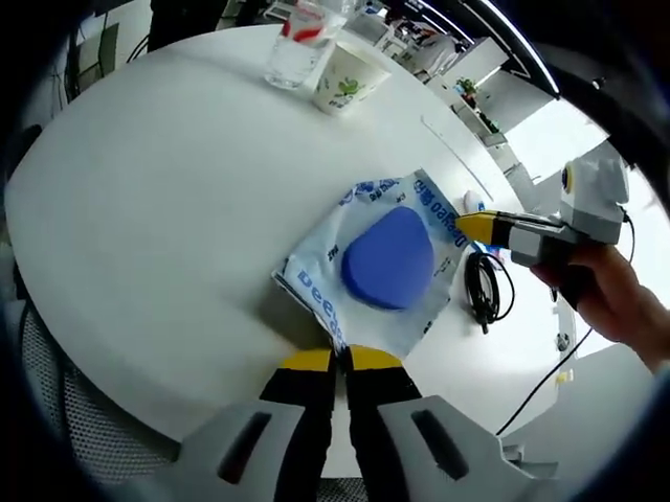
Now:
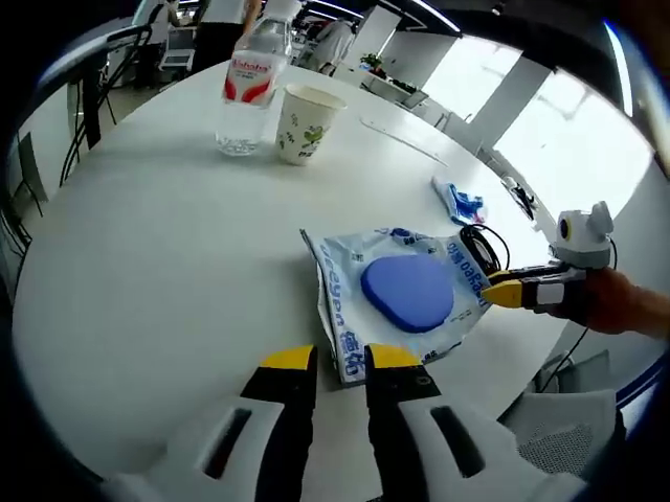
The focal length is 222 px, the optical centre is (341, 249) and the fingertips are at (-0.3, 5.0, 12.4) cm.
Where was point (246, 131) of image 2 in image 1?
[291, 68]
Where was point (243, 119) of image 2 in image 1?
[290, 56]
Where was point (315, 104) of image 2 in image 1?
[356, 58]
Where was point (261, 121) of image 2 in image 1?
[307, 65]
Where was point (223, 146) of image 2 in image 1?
[269, 76]
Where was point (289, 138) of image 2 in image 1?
[325, 84]
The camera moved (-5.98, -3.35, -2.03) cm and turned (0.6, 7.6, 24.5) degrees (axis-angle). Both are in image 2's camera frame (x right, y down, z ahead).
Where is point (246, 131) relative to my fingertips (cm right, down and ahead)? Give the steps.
In image 1: (291, 68)
Lens distortion: too large to triangulate
Depth ≈ 18.4 cm
Right of the camera ≈ -9.6 cm
Down from the camera ≈ -11.9 cm
Offset = (right, down, depth) − fingertips = (-9.6, -11.9, 18.4) − (-0.3, 5.0, 12.4) = (-9.3, -16.9, 6.0) cm
If I closed now, would that point be between the fingertips? no
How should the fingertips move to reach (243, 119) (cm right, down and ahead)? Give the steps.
In image 1: (290, 56)
Lens distortion: too large to triangulate
Depth ≈ 17.0 cm
Right of the camera ≈ -9.4 cm
Down from the camera ≈ -12.4 cm
Offset = (right, down, depth) − fingertips = (-9.4, -12.4, 17.0) − (-0.3, 5.0, 12.4) = (-9.1, -17.4, 4.6) cm
If I closed now, would that point be between the fingertips? no
